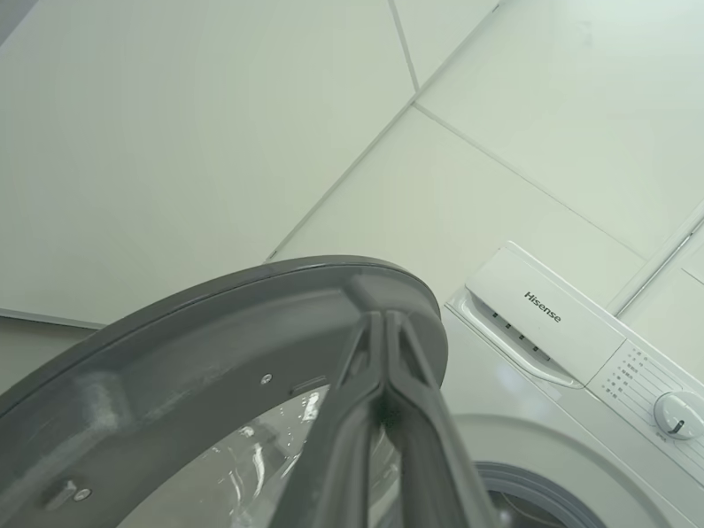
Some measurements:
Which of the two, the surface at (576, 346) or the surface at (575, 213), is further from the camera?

surface at (575, 213)

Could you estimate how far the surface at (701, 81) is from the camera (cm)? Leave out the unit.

105.8

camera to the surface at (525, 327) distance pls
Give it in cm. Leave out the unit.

53.8

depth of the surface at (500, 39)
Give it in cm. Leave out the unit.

125.8

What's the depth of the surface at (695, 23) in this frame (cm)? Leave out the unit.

108.6

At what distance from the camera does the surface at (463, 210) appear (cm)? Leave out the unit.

118.7

